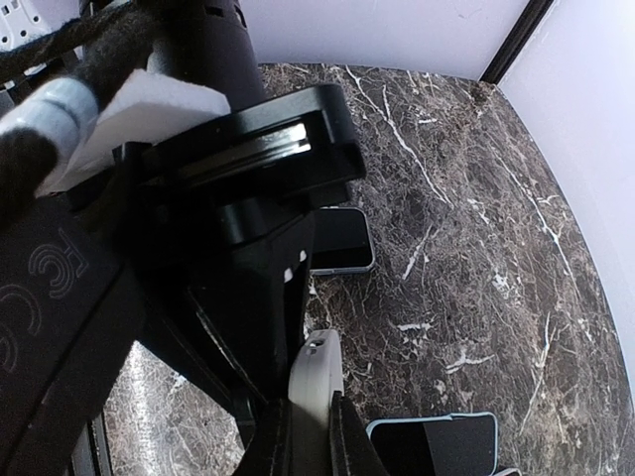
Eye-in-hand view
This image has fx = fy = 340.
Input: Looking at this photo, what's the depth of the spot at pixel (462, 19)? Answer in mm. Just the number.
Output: 495
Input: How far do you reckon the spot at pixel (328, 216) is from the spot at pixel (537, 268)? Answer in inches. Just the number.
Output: 12.1
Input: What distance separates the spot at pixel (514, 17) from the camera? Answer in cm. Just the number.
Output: 49.0
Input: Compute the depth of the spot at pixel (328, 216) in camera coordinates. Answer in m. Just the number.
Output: 0.363
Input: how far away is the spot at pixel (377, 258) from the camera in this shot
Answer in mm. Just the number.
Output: 363
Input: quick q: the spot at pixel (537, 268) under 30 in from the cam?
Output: Yes.
